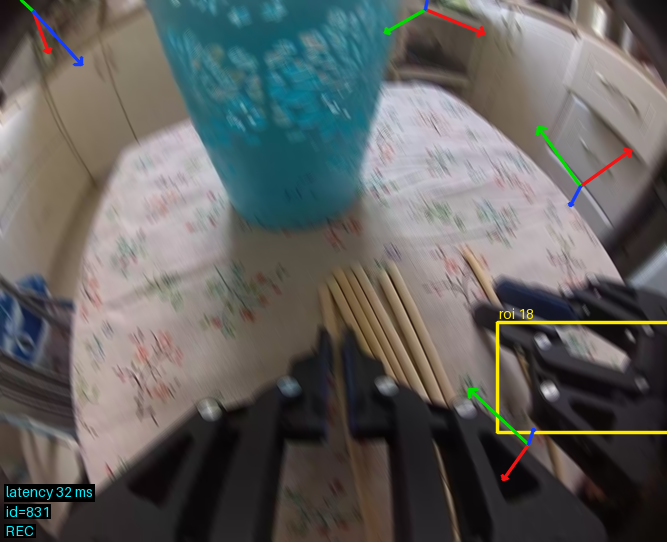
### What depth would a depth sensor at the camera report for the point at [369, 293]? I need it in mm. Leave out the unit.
145

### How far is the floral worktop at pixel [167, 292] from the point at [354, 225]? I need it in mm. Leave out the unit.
134

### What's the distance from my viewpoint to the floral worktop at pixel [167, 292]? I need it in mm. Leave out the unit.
142

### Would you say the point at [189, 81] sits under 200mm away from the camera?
yes

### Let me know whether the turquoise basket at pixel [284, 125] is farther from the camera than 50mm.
yes

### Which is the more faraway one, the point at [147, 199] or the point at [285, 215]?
point at [147, 199]

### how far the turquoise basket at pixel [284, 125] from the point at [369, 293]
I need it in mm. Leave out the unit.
99

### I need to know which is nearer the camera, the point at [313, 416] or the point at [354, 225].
point at [313, 416]

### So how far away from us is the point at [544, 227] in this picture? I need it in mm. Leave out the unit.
176

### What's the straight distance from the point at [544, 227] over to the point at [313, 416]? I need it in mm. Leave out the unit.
245

